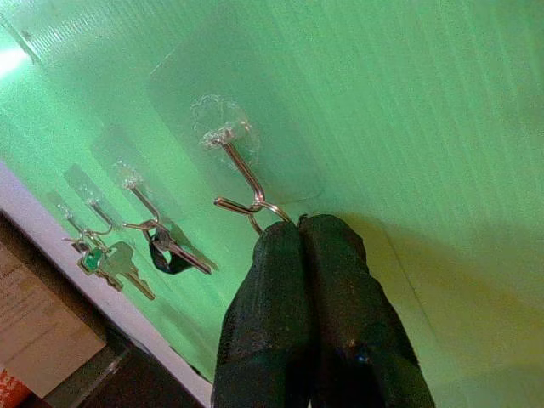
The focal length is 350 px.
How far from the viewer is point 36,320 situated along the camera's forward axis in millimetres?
710

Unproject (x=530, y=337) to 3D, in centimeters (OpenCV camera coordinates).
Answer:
(6.4, 3.4, 8.5)

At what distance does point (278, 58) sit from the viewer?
7.9 cm

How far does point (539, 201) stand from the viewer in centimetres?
6.5

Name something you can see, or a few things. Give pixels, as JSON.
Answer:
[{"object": "ring", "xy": [268, 213]}]

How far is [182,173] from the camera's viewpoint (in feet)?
0.454

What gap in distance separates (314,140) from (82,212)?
25.9 cm

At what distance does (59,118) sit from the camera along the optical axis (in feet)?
0.607

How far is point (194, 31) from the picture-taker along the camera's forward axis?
89 millimetres

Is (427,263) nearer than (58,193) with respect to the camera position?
Yes

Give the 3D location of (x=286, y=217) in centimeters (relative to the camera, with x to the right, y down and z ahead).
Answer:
(0.5, 0.6, 11.1)

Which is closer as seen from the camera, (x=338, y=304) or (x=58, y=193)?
(x=338, y=304)

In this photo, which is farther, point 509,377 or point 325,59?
point 509,377

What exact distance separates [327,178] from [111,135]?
0.367ft

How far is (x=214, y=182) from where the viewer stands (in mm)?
126

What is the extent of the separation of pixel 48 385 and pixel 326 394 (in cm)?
88.9

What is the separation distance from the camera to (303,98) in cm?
8.2

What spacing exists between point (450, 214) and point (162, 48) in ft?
0.290
